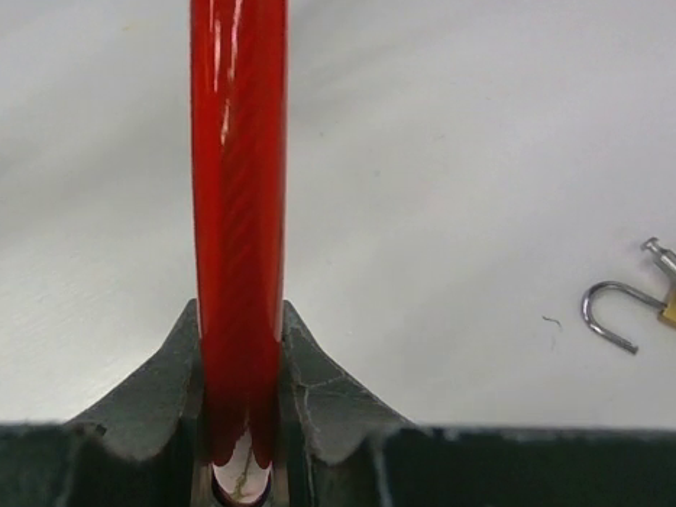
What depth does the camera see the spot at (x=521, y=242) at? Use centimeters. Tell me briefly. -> From the viewpoint of this photo, the spot at (x=521, y=242) is 36 centimeters away.
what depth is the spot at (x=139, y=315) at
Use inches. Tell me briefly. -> The distance from the camera to the spot at (x=139, y=315) is 14 inches.
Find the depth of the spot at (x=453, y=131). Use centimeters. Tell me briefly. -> The distance between the lens and the spot at (x=453, y=131) is 39 centimeters.
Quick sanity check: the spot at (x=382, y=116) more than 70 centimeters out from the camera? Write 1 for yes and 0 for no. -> 0
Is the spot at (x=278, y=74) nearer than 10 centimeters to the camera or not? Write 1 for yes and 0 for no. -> 1
